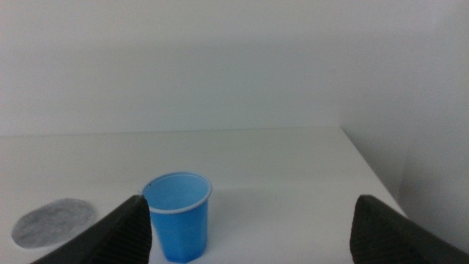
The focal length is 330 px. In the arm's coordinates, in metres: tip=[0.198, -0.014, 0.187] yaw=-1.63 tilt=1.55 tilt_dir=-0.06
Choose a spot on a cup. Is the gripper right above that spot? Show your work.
Cup: at (177, 216)
Going straight down, the gripper lands: below the picture
Error right in the picture ≈ -0.064 m
Error up in the picture ≈ 0.161 m
Picture right, in the arm's axes = (cos(yaw), sin(yaw)) = (cos(-1.63), sin(-1.63)) = (-0.059, -0.998)
Picture up, in the arm's axes = (-sin(yaw), cos(yaw)) = (0.998, -0.059)
Move = error right × picture right + error up × picture up = -0.064 × (-0.059, -0.998) + 0.161 × (0.998, -0.059) = (0.164, 0.054) m
New position = tip + move = (0.198, -0.014) + (0.164, 0.054) = (0.362, 0.040) m
Length of the move = √(0.164² + 0.054²) = 0.173 m
Lined up (within 0.02 m)? 0.173 ≥ 0.02, so no
